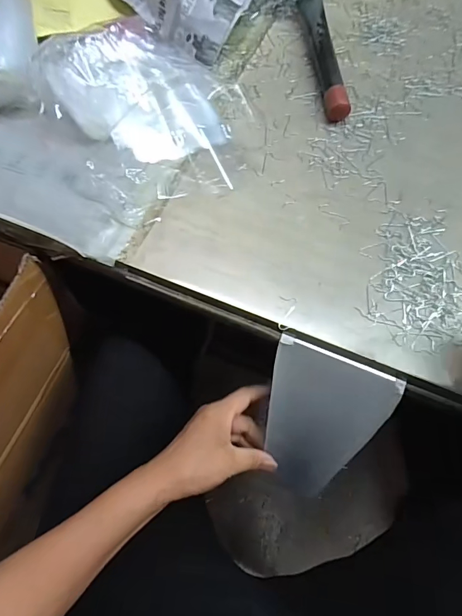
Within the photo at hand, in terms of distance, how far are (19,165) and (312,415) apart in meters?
0.42

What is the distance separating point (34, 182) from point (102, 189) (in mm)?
77

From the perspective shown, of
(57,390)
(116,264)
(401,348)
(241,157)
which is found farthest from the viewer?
(57,390)

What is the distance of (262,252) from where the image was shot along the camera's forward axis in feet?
1.34

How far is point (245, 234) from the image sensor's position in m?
0.42

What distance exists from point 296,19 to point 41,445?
688 millimetres

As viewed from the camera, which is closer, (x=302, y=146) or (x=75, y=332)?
(x=302, y=146)

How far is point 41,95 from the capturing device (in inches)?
17.66

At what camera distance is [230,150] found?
458mm

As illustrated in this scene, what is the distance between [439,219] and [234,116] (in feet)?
0.85

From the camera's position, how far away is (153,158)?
0.46m

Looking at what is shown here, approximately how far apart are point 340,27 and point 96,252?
0.46 metres

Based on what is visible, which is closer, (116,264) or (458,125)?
(116,264)

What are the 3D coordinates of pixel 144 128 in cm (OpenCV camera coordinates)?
(-10.0, -20.8, 46.4)

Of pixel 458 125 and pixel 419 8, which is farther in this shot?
pixel 419 8

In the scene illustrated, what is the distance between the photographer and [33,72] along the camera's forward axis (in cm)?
44.9

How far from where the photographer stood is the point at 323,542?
934 millimetres

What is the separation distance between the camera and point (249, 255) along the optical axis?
41.0 centimetres

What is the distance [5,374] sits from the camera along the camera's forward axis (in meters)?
0.45

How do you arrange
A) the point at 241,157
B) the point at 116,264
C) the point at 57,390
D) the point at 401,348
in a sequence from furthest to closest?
the point at 57,390, the point at 241,157, the point at 116,264, the point at 401,348

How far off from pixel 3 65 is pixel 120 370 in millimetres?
378

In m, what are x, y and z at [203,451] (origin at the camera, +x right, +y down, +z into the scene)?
(-0.026, 0.133, 0.373)

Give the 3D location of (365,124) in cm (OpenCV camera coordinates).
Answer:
(16.0, -21.8, 47.7)
